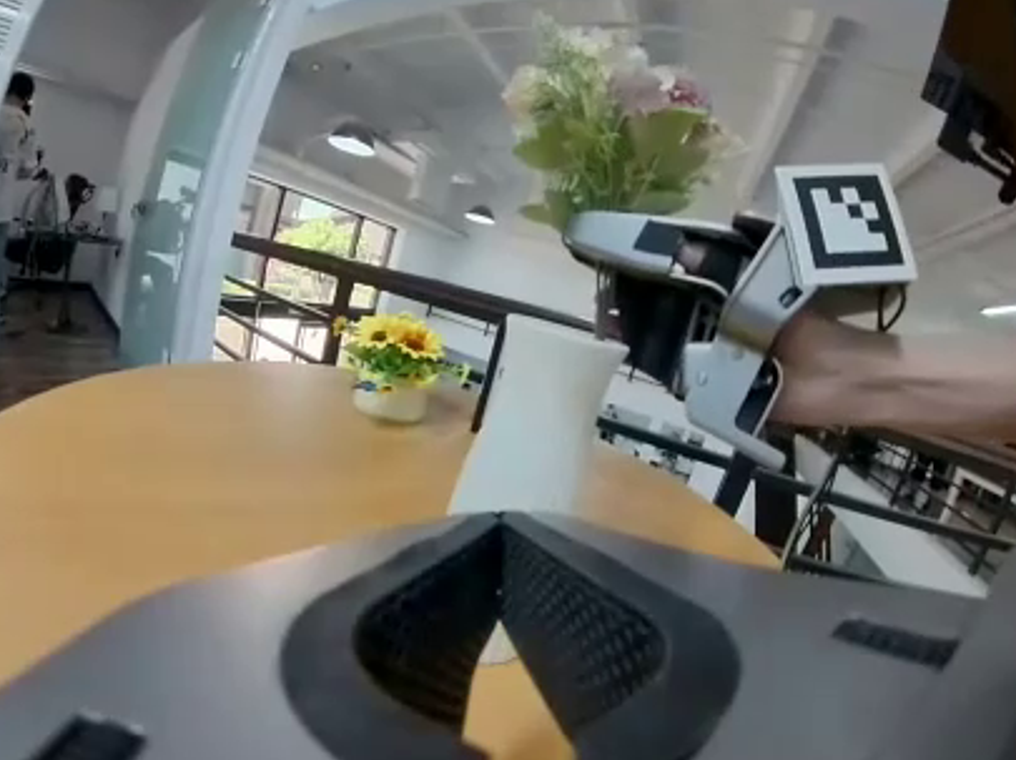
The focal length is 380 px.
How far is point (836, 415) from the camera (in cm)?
16.5
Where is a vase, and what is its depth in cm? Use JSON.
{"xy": [382, 402], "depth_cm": 55.5}
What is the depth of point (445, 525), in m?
0.098
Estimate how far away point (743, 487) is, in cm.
68.5
